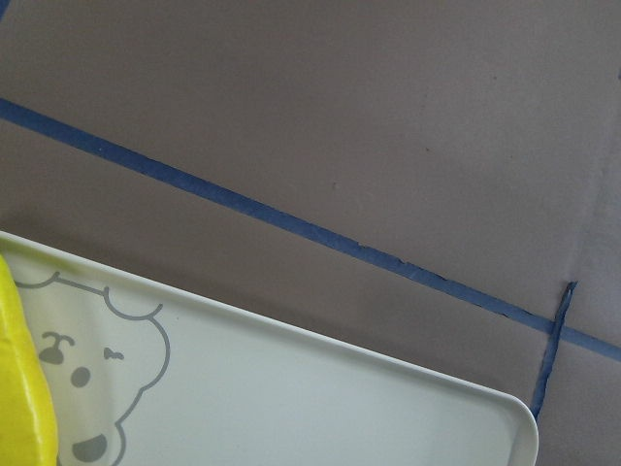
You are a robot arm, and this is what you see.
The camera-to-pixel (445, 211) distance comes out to 307 mm.
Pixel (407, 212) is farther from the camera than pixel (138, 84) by 45 mm.
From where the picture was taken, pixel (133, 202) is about 250 mm away.
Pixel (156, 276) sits 251 mm from the camera.
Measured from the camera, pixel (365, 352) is 276 mm away.
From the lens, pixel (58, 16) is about 243 mm away.
